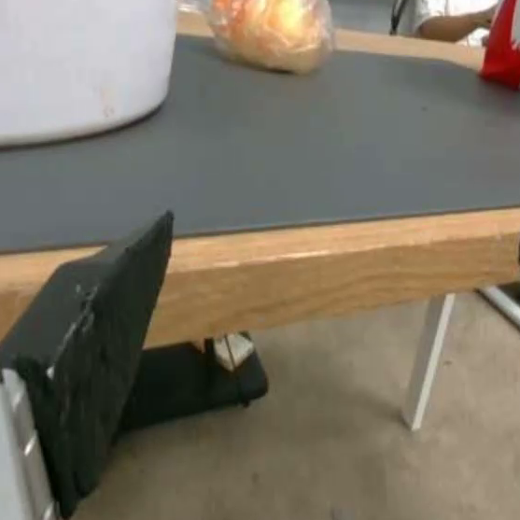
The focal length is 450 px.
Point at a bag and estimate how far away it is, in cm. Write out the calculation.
Location: (271, 21)
Opposite edges: (213, 32), (330, 10)
Apparent span = sqrt((330 - 213)**2 + (32 - 10)**2) = 119 px
Physical span ~ 10.8 cm
Depth = focal length * physical span / apparent span = 450 * 10.8 / 119 = 40.8 cm
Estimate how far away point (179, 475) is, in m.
1.05
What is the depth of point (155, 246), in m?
0.12
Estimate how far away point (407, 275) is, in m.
0.20
